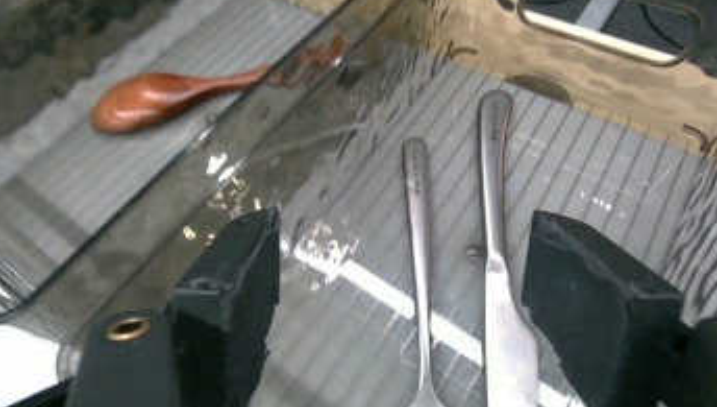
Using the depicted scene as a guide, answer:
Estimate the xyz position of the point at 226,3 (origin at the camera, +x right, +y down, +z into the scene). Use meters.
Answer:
(-0.098, -0.148, 0.334)

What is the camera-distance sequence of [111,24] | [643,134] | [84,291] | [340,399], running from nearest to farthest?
[84,291] < [340,399] < [643,134] < [111,24]

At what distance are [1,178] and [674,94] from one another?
1.223 ft

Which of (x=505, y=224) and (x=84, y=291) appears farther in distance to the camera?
(x=505, y=224)

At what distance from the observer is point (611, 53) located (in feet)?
0.764

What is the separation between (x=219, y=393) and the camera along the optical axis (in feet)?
0.233

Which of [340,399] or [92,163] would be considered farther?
[92,163]

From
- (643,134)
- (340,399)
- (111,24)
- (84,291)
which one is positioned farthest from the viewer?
(111,24)

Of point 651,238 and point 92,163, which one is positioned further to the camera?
point 92,163

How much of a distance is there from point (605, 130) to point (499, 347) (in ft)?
0.451

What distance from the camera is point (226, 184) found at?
0.558 feet

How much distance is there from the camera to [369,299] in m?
0.205

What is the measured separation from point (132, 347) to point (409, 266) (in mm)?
161

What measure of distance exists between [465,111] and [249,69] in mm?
140

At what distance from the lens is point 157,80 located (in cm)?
27.1

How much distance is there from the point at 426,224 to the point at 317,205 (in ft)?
0.175

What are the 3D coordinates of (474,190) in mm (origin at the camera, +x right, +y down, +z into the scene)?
(59, -6, 231)

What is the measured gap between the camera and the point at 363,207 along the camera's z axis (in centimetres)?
23.0

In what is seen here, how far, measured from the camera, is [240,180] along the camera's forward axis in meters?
0.175

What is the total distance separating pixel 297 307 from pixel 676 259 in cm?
16.5

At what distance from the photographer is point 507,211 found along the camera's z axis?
0.224 m

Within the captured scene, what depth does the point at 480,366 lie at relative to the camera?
0.187 metres

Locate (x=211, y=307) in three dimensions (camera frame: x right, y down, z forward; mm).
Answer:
(-22, 16, 68)
